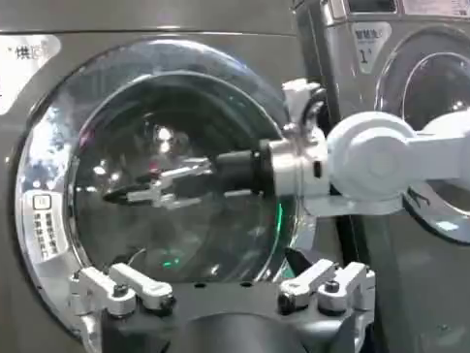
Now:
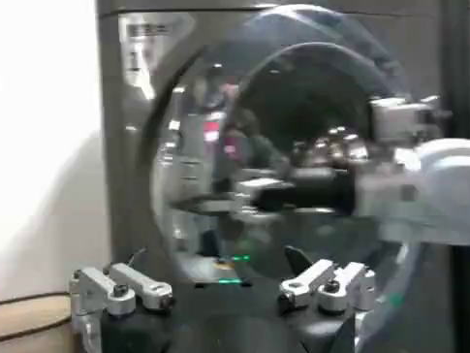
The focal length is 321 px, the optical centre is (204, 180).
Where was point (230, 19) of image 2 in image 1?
[99, 41]
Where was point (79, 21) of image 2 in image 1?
out of view
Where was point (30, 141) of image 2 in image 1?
out of view
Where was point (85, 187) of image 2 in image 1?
out of view
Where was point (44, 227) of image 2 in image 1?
out of view
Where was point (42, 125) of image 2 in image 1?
out of view
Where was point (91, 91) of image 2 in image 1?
out of view
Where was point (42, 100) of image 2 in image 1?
out of view
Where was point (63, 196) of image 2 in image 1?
out of view
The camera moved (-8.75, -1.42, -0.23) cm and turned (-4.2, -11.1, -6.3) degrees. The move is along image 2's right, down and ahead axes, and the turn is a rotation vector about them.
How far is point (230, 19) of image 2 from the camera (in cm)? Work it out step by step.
Same point in image 1: (99, 41)
Lens distortion: small
With the camera's turn undone = (99, 41) rotated by (4.2, 11.1, 6.3) degrees = (179, 11)
Parallax in x = 179 - 230 = -51 px
Pixels from centre = 179 - 204 = -25 px
Depth = (focal length × move right - pixels from centre × move ahead) / parallax = (321 × (-8.75) - (-25) × (-0.23)) / (-51) = (-2808.75 - 5.75) / (-51) = -2814.5 / (-51) = 55.2 cm
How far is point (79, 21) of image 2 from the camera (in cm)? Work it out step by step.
Same point in image 1: out of view, so can't triangulate
Estimated depth ≈ 123.1 cm
